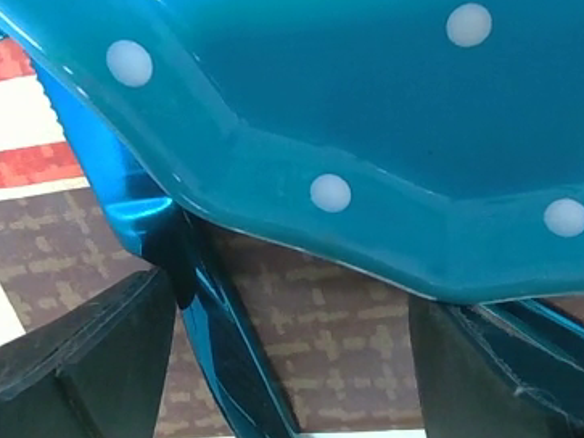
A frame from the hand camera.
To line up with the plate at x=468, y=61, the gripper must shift right.
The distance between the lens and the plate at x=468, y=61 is 110mm.
